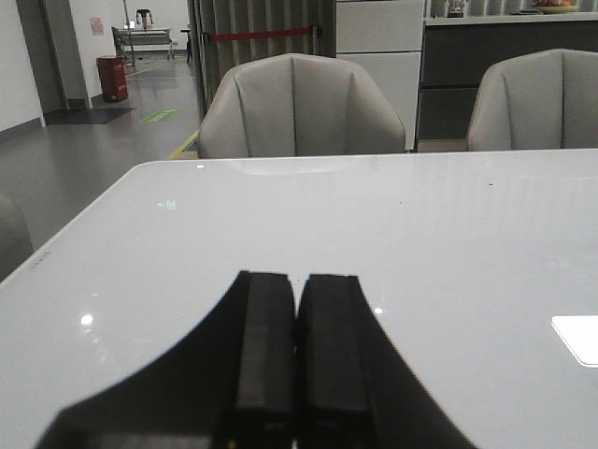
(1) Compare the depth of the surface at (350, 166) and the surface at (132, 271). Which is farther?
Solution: the surface at (350, 166)
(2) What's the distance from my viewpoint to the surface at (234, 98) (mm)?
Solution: approximately 1111 mm
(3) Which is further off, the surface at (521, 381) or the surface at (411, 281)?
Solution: the surface at (411, 281)
